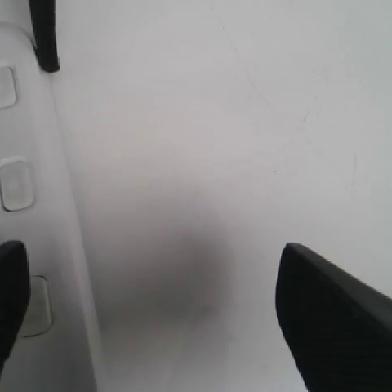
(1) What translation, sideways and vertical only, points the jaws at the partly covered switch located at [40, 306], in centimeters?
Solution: 4 cm to the left and 1 cm down
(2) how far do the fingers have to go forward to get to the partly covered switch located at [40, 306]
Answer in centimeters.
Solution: 1 cm
